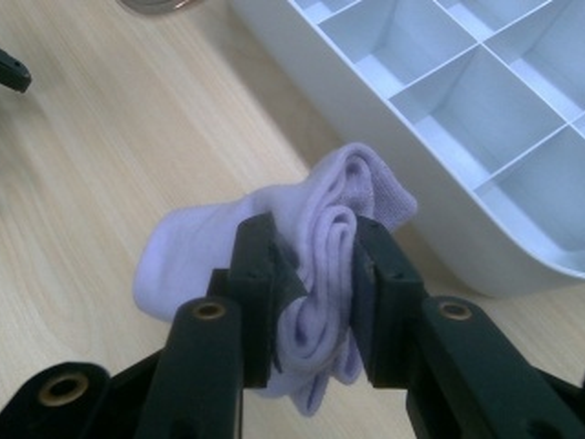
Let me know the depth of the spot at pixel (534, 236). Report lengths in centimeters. 23.8 centimeters.
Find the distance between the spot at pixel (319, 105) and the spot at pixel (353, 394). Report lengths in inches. 6.6 inches.
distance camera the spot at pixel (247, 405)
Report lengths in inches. 8.2 inches.
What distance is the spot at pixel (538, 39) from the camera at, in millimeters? 265 millimeters.
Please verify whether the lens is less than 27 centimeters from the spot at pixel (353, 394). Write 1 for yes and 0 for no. 1
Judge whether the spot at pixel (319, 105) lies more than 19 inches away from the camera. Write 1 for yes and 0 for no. 0
